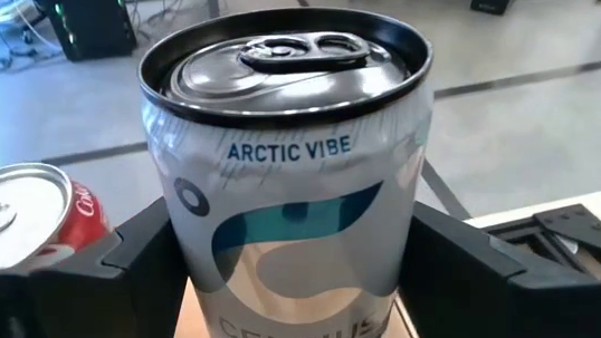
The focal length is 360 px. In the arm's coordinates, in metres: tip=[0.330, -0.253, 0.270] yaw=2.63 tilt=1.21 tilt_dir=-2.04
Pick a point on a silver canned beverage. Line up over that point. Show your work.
Silver canned beverage: pixel (286, 115)
Where the gripper would land: (300, 203)
Offset right in the image ≈ -0.001 m
Offset up in the image ≈ -0.025 m (measured in the arm's xy plane; from this camera angle, the point appears above the landing spot)
Image right, in the arm's axes = (cos(yaw), sin(yaw)) = (cos(2.63), sin(2.63)) = (-0.872, 0.490)
Image up, in the arm's axes = (-sin(yaw), cos(yaw)) = (-0.490, -0.872)
Move = offset right × image right + offset up × image up = -0.001 × (-0.872, 0.490) + (-0.025) × (-0.490, -0.872) = (0.013, 0.021) m
New position = tip + move = (0.330, -0.253) + (0.013, 0.021) = (0.343, -0.232) m
Distance to move = √(0.013² + 0.021²) = 0.025 m
Already lined up (within 0.02 m)? 0.025 ≥ 0.02, so no
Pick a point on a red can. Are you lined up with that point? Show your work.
Red can: pixel (21, 218)
Where the gripper would land: (300, 203)
Offset right in the image ≈ -0.100 m
Offset up in the image ≈ 0.009 m (measured in the arm's xy plane; from this camera angle, the point appears below the landing spot)
Image right, in the arm's axes = (cos(yaw), sin(yaw)) = (cos(2.63), sin(2.63)) = (-0.872, 0.490)
Image up, in the arm's axes = (-sin(yaw), cos(yaw)) = (-0.490, -0.872)
Move = offset right × image right + offset up × image up = -0.100 × (-0.872, 0.490) + 0.009 × (-0.490, -0.872) = (0.083, -0.057) m
New position = tip + move = (0.330, -0.253) + (0.083, -0.057) = (0.413, -0.310) m
Distance to move = √(0.083² + (-0.057)²) = 0.101 m
Lined up (within 0.02 m)? 0.101 ≥ 0.02, so no
